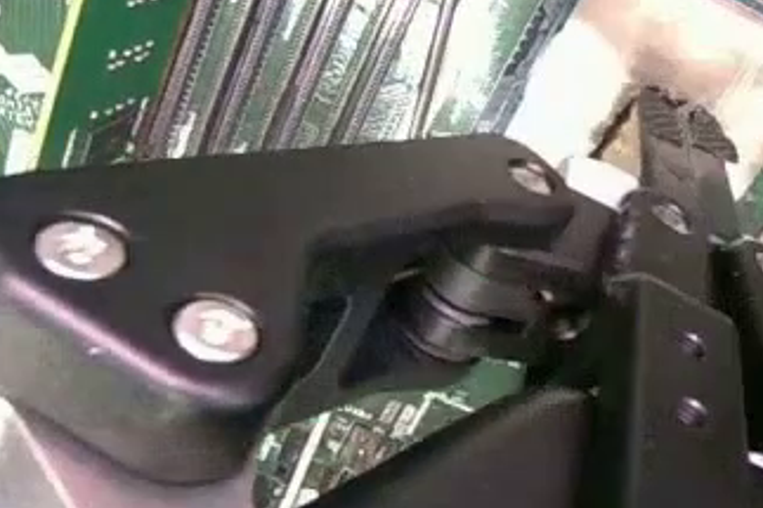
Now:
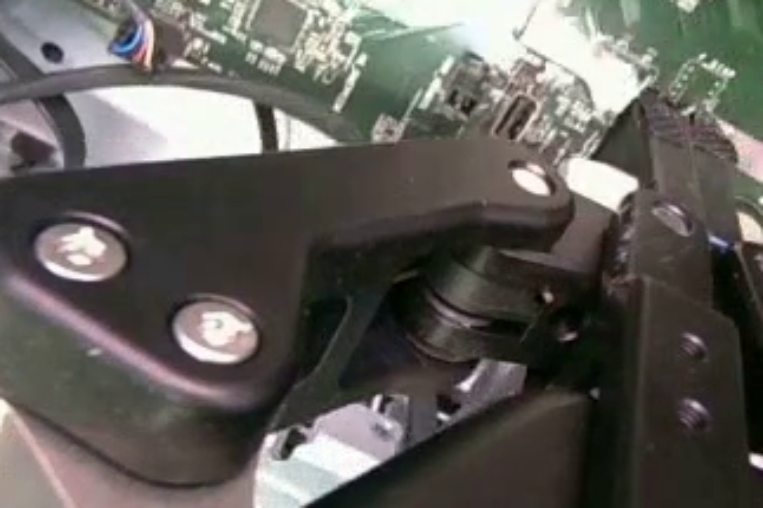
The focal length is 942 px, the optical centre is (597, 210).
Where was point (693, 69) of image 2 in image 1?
hidden
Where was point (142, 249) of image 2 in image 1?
on the gripper
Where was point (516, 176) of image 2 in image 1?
on the gripper
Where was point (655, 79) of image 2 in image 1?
hidden
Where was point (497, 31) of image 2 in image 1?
hidden
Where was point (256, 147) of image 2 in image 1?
hidden
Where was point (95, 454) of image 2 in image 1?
on the gripper
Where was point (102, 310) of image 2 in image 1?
on the gripper
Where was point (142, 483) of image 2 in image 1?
on the gripper
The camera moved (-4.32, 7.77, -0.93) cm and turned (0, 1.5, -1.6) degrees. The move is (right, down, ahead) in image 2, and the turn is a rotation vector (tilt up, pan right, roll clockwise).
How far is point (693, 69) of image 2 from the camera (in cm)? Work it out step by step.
Match in image 1: hidden, so can't triangulate
Depth by eye ~ 22.3 cm
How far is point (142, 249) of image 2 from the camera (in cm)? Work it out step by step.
Match in image 1: it moves with the camera, so can't triangulate
Depth by eye ~ 7.2 cm
